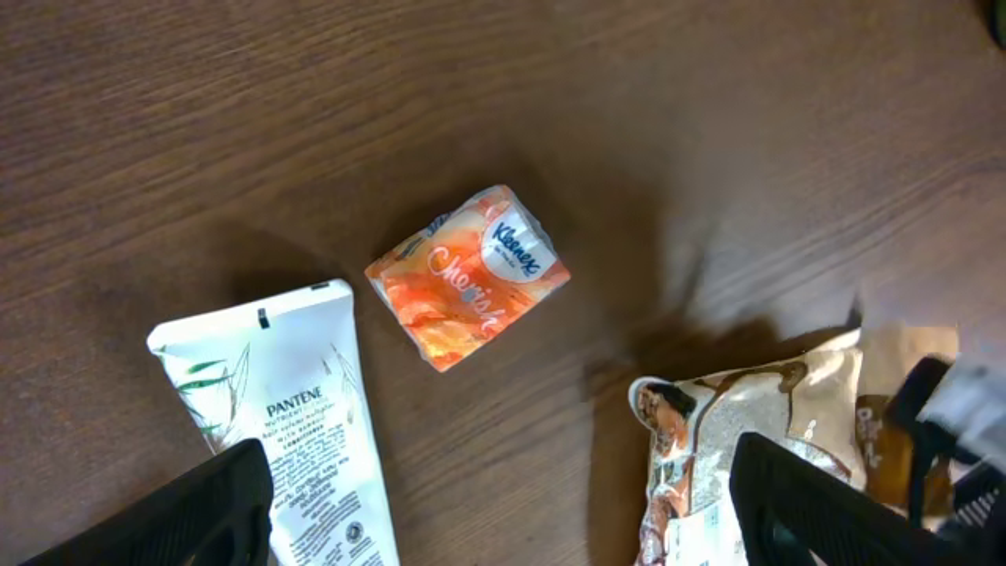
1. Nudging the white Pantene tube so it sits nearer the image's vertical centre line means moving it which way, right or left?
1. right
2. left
1.
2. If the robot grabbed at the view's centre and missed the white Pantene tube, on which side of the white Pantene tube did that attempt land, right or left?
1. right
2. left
1.
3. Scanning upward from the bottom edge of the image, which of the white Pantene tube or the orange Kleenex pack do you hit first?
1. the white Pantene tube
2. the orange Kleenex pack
1.
